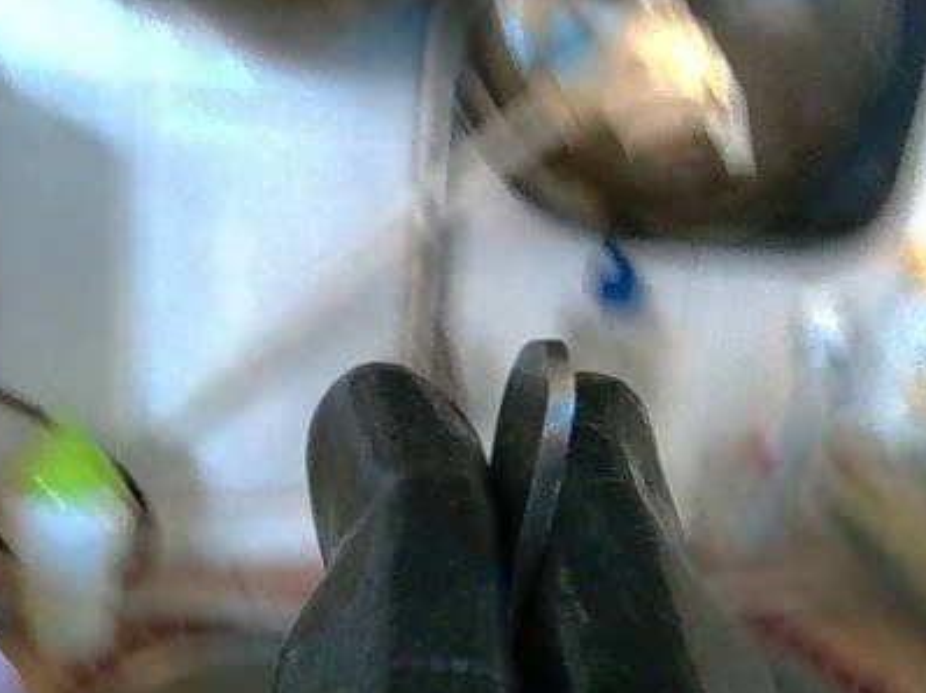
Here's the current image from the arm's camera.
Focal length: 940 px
The true width of the green cap at (68, 473) is 1.6 inches.
